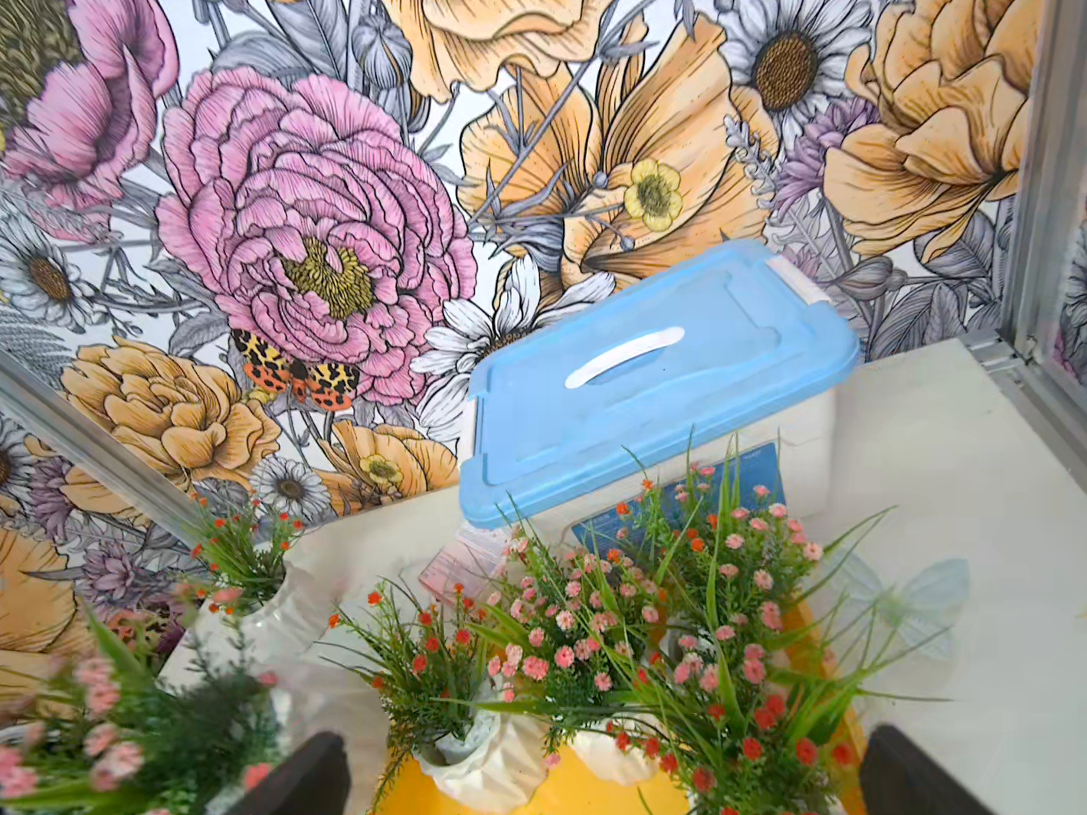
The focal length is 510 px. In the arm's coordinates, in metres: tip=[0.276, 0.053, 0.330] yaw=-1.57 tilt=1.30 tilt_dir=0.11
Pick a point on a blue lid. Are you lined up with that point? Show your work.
Blue lid: at (721, 343)
Where the gripper would land if it went straight down: below the image
Error right in the image ≈ 0.047 m
Error up in the image ≈ 0.320 m
Image right, in the arm's axes = (cos(yaw), sin(yaw)) = (cos(-1.57), sin(-1.57)) = (0.001, -1.000)
Image up, in the arm's axes = (-sin(yaw), cos(yaw)) = (1.000, 0.001)
Move = error right × image right + error up × image up = 0.047 × (0.001, -1.000) + 0.320 × (1.000, 0.001) = (0.320, -0.047) m
Target = tip + move = (0.276, 0.053) + (0.320, -0.047) = (0.596, 0.006) m
Length of the move = √(0.320² + (-0.047)²) = 0.323 m
Lined up (within 0.02 m)? 0.323 ≥ 0.02, so no
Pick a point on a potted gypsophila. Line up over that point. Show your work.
Potted gypsophila: at (476, 748)
Where the gripper would land if it went straight down: below the image
Error right in the image ≈ -0.216 m
Error up in the image ≈ 0.118 m
Image right, in the arm's axes = (cos(yaw), sin(yaw)) = (cos(-1.57), sin(-1.57)) = (0.001, -1.000)
Image up, in the arm's axes = (-sin(yaw), cos(yaw)) = (1.000, 0.001)
Move = error right × image right + error up × image up = -0.216 × (0.001, -1.000) + 0.118 × (1.000, 0.001) = (0.118, 0.216) m
Target = tip + move = (0.276, 0.053) + (0.118, 0.216) = (0.394, 0.269) m
Length of the move = √(0.118² + 0.216²) = 0.246 m
Already lined up (within 0.02 m)? 0.246 ≥ 0.02, so no
